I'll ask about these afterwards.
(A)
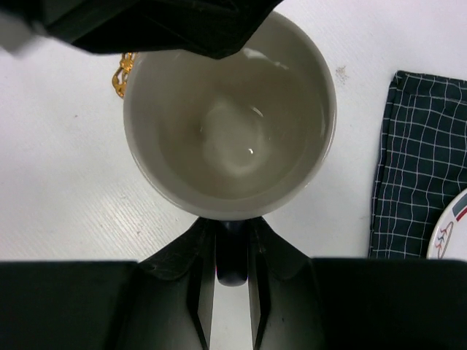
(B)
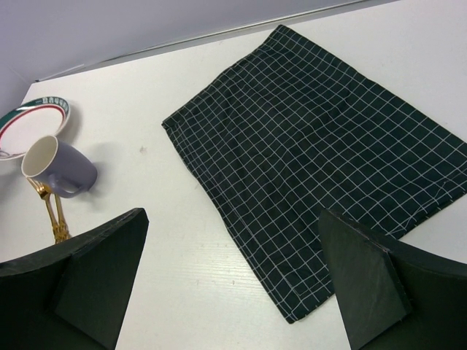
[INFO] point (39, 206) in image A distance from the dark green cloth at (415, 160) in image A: 38cm.
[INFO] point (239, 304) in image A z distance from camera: 28cm.
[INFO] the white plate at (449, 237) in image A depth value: 29cm.
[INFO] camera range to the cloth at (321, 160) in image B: 40cm.
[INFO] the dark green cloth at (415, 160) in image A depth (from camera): 30cm.
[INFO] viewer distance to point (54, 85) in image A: 28cm.
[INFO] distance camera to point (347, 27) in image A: 30cm.
